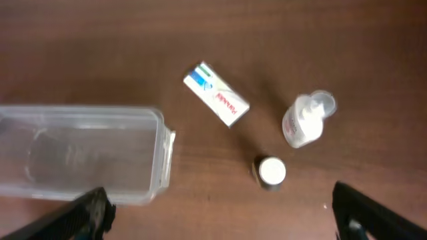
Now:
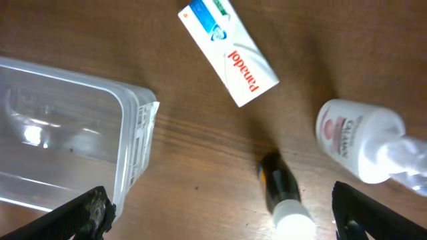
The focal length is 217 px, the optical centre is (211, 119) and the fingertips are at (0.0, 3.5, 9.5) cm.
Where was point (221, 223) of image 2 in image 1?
[233, 229]
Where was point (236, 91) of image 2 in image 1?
[224, 116]
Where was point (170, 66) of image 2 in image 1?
[180, 113]
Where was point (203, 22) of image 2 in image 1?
[197, 81]
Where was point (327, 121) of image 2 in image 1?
[285, 122]
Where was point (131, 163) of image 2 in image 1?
[160, 166]
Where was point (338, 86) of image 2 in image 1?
[287, 103]
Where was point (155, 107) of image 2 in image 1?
[172, 135]
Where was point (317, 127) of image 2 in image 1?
[283, 132]
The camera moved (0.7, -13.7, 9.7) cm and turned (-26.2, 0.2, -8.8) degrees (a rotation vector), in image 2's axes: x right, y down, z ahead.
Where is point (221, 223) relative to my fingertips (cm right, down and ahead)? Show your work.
Same point in image 1: (233, 229)
Lens distortion: small
Corrected for the turn = (233, 229) rotated by (26.2, -0.2, 8.8) degrees = (222, 124)
Parallax in y = 124 - 223 = -99 px
Pixels from centre = 124 - 119 = 5 px
Depth = (focal length * move down - pixels from centre * move ahead) / parallax = (217 * (-13.7) - 5 * 9.7) / (-99) = (-2972.9 - 48.5) / (-99) = -3021.4 / (-99) = 30.5 cm
Right of the camera: about 1.4 cm
Down from the camera: about 14.8 cm
Offset = (right, down, depth) - fingertips = (1.4, 14.8, 30.5) - (0.0, 3.5, 9.5) = (1.4, 11.3, 21.0) cm
Would closing now pinch that exact spot? no
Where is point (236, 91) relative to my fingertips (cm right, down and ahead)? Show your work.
Same point in image 1: (224, 116)
Lens distortion: small
Corrected for the turn = (224, 116) rotated by (26.2, -0.2, 8.8) degrees = (233, 11)
Parallax in y = 11 - 91 = -80 px
Pixels from centre = 11 - 119 = -108 px
Depth = (focal length * move down - pixels from centre * move ahead) / parallax = (217 * (-13.7) - (-108) * 9.7) / (-80) = (-2972.9 - (-1047.6)) / (-80) = -1925.3 / (-80) = 24.1 cm
Right of the camera = (x - centre x) * depth / focal length = (236 - 211) * 24.1 / 217 = 2.8 cm
Down from the camera = (y - centre y) * depth / focal length = (91 - 119) * 24.1 / 217 = -3.1 cm
Offset = (right, down, depth) - fingertips = (2.8, -3.1, 24.1) - (0.0, 3.5, 9.5) = (2.8, -6.6, 14.6) cm
Would closing now pinch that exact spot? no
